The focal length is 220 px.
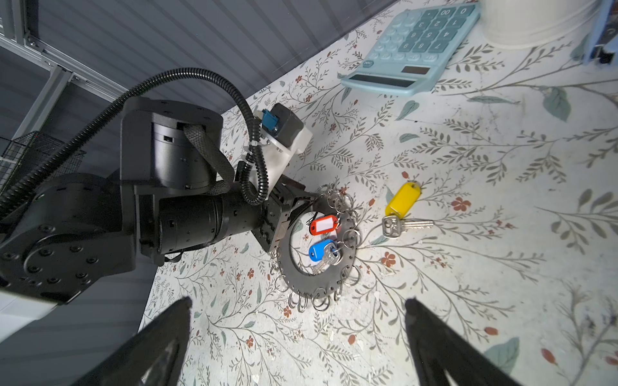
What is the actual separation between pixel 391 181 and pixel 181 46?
0.574m

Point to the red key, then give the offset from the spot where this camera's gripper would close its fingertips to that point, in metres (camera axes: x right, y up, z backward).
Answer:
(323, 225), offset (0.036, 0.002, -0.202)

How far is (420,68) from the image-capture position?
0.267 meters

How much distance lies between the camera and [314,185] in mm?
356

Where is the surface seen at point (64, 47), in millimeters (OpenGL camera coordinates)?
(-623, 353, -579)

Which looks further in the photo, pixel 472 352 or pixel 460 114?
pixel 460 114

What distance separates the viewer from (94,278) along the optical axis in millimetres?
166

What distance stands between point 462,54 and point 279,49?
1.229 feet

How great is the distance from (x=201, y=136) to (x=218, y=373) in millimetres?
389

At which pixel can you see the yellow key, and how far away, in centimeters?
[402,198], 25.3 centimeters

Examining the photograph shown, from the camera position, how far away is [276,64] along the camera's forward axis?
0.548 meters

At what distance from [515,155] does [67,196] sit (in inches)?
15.10

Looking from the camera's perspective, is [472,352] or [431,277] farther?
[431,277]

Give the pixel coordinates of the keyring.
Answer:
(321, 282)

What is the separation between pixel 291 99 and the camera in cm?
47.7

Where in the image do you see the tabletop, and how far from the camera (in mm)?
(468, 284), 196 mm

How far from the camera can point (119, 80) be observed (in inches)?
26.25

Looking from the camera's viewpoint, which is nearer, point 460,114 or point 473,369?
point 473,369

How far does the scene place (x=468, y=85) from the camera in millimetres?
249

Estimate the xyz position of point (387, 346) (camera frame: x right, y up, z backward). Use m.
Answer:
(0.092, -0.153, -0.221)

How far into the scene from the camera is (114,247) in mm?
163
